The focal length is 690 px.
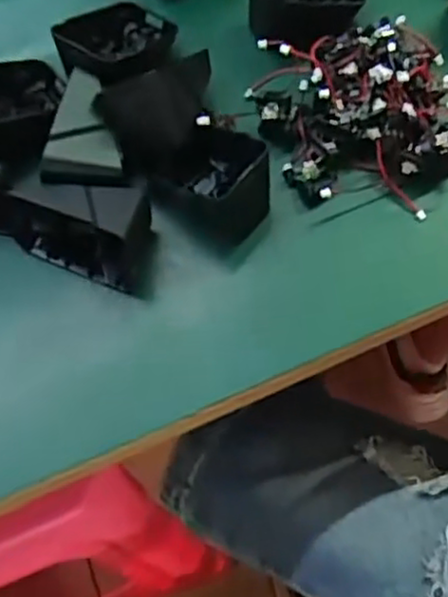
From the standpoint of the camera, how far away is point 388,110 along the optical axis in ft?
1.213

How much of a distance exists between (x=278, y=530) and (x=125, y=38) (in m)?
0.316

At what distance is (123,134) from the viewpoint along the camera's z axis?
367mm

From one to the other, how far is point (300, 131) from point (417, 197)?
7.4cm

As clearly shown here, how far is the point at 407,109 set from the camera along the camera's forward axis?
356 mm

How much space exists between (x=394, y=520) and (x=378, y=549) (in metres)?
0.020

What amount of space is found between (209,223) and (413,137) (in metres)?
0.120

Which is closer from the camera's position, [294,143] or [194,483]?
[294,143]

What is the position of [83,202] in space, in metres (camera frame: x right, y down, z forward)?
(-0.067, -0.046, 0.337)

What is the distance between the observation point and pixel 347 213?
0.372 m

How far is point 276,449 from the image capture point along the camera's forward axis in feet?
1.481

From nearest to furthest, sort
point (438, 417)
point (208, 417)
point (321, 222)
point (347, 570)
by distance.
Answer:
point (208, 417) < point (321, 222) < point (347, 570) < point (438, 417)

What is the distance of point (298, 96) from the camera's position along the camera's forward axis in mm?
385

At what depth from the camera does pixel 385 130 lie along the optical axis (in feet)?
1.210

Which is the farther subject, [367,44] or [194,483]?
[194,483]

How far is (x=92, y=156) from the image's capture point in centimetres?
35.3

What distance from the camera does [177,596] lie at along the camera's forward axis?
608mm

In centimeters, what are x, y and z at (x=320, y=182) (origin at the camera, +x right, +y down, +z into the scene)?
(5.1, -6.2, 36.4)

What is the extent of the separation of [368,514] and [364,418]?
0.081m

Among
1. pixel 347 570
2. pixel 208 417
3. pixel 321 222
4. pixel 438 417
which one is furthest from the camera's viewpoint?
pixel 438 417

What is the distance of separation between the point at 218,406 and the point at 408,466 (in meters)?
0.177

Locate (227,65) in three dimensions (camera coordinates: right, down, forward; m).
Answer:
(0.002, -0.140, 0.416)
